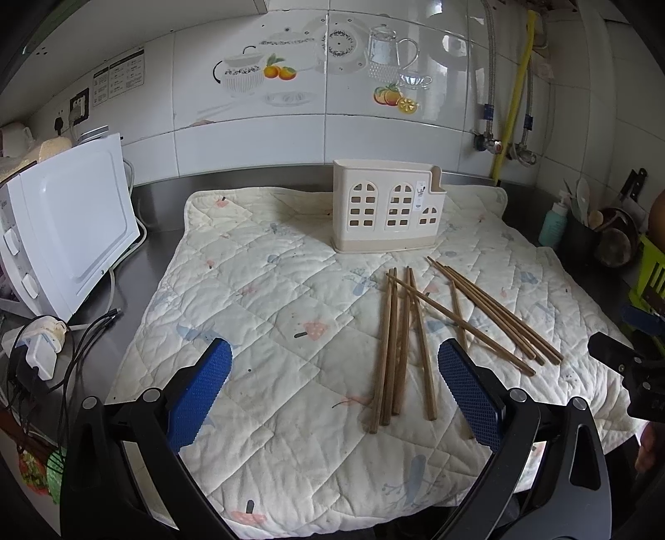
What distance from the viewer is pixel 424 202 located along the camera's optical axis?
0.398 metres

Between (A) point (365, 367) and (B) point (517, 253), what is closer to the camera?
(A) point (365, 367)

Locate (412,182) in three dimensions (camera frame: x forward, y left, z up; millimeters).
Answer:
(369, -119, 134)

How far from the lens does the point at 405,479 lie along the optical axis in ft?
0.468

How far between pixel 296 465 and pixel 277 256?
1.020 feet

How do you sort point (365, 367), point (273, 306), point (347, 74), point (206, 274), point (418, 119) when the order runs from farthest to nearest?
point (418, 119) > point (347, 74) > point (206, 274) > point (273, 306) > point (365, 367)

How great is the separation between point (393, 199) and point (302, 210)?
0.217 meters

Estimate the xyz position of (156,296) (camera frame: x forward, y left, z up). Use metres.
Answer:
(0.304, 0.259, -0.041)

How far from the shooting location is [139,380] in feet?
0.631

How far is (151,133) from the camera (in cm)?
40.1

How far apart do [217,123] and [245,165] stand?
11.4cm

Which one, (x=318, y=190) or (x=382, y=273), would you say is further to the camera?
(x=318, y=190)

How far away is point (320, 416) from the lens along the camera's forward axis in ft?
0.632

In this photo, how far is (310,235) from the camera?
46.8 cm

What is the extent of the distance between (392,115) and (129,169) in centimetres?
62.5

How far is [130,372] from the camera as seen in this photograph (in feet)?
0.646

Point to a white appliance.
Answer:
[71, 224]

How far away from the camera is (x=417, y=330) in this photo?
282 millimetres
